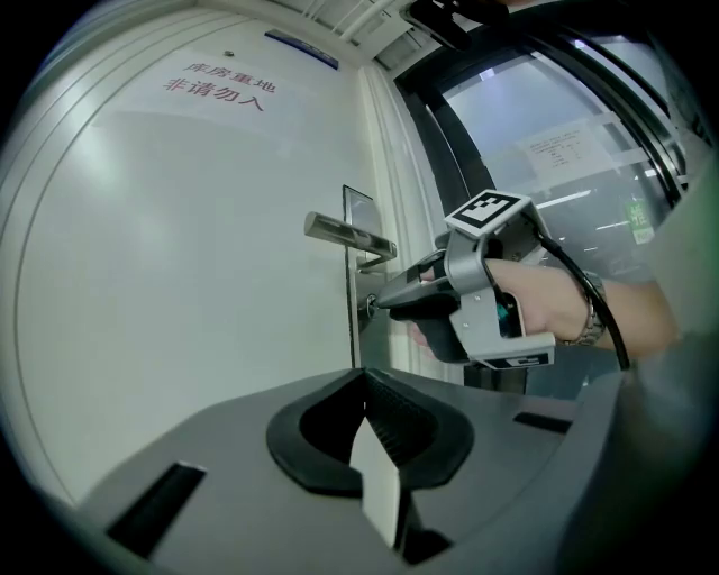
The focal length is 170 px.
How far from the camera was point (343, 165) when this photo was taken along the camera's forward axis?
27.0 centimetres

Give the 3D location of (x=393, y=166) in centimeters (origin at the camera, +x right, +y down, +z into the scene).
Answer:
(7.3, -26.6, 32.6)

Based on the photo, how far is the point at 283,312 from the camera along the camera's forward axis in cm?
17.6

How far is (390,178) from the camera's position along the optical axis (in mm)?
312

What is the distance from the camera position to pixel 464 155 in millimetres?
541

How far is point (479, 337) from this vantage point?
3.89 inches

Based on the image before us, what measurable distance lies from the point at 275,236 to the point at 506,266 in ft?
0.75

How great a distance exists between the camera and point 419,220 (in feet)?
1.08

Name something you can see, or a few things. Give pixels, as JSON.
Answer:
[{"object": "paper notice", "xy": [558, 145]}]

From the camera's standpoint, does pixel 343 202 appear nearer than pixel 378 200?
Yes

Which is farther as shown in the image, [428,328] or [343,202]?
[343,202]

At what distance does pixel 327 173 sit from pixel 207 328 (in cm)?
26.9

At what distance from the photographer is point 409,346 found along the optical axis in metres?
0.26

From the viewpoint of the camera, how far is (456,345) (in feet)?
0.47

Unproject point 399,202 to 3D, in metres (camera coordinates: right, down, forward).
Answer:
(0.076, -0.166, 0.310)

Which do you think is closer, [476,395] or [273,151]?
[476,395]

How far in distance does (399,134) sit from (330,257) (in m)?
0.43

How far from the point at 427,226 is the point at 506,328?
29.1 cm
